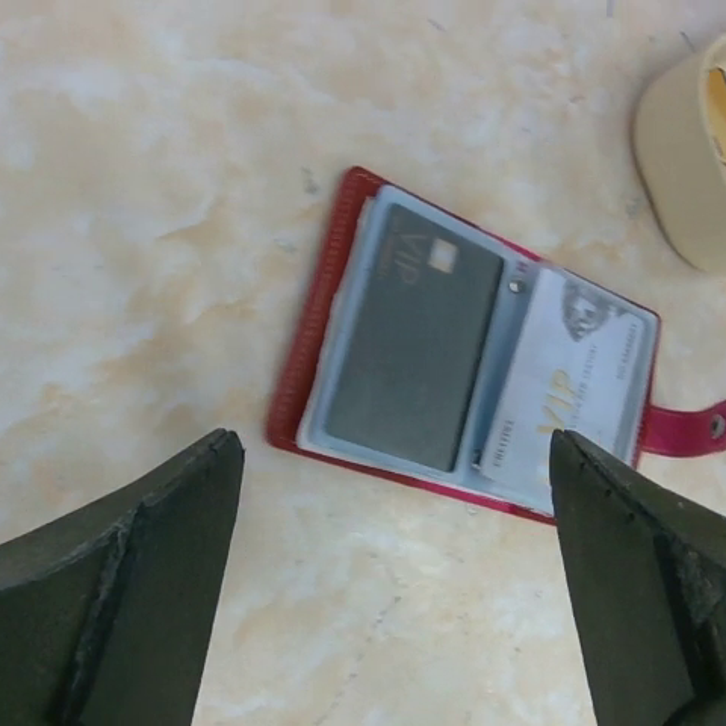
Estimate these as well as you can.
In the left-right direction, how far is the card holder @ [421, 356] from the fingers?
From here, 10 mm to the right.
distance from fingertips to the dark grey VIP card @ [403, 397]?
About 79 mm.
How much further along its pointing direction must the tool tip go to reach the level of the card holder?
About 70 mm along the axis.
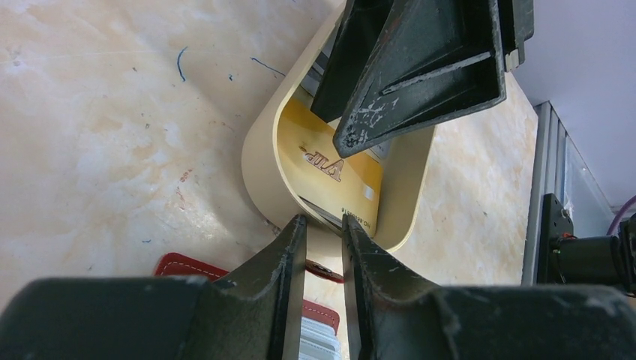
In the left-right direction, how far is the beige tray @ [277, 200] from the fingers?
From here, 21 mm to the left.
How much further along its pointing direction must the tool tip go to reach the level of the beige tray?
About 8 mm along the axis.
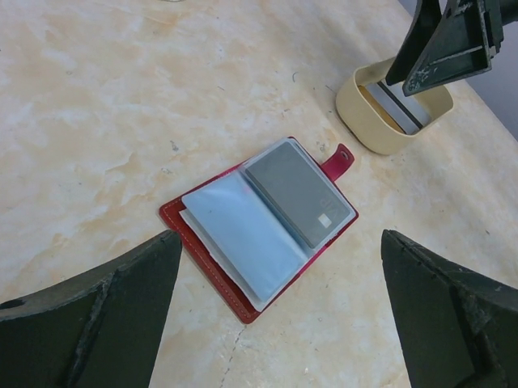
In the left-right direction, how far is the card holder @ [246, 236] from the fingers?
From here, 24 mm to the left.
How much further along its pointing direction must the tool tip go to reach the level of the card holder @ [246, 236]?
About 61 mm along the axis.
